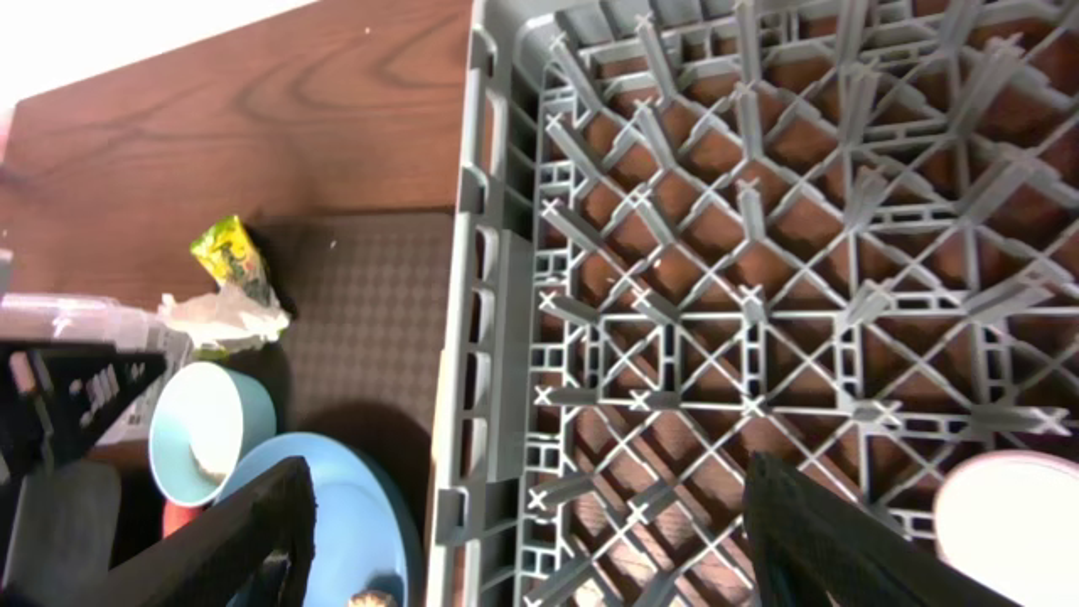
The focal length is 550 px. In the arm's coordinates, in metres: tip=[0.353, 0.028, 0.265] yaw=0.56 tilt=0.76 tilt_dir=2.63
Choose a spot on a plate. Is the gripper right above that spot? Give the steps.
Plate: at (365, 530)
Where the gripper would land: (714, 447)
Gap right in the image ~ -0.266 m
Gap up in the image ~ -0.070 m
Image right, in the arm's axes = (cos(yaw), sin(yaw)) = (cos(0.56), sin(0.56)) = (0.847, 0.531)
Image up, in the arm's axes = (-sin(yaw), cos(yaw)) = (-0.531, 0.847)
Move = gap right * image right + gap up * image up = -0.266 * (0.847, 0.531) + (-0.070) * (-0.531, 0.847) = (-0.188, -0.201) m
New position = tip + move = (0.353, 0.028) + (-0.188, -0.201) = (0.165, -0.173) m
Distance to move = sqrt((-0.188)**2 + (-0.201)**2) = 0.275 m
Lined up (within 0.02 m)? 0.275 >= 0.02, so no
